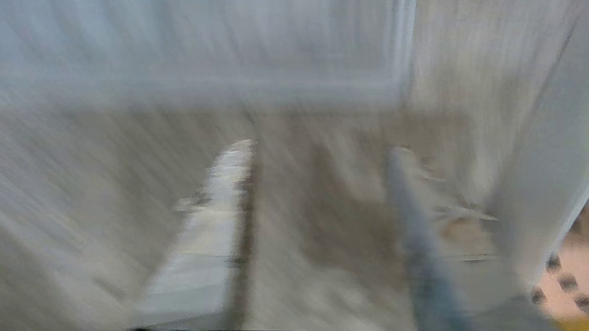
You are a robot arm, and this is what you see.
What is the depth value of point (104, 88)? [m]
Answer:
0.250 m.
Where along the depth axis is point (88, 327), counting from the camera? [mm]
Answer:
378 mm.
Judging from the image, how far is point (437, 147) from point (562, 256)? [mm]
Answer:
84 mm.
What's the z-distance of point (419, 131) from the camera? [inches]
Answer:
8.8 in.
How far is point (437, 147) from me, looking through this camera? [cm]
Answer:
22.5 cm.
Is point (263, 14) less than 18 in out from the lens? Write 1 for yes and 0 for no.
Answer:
1
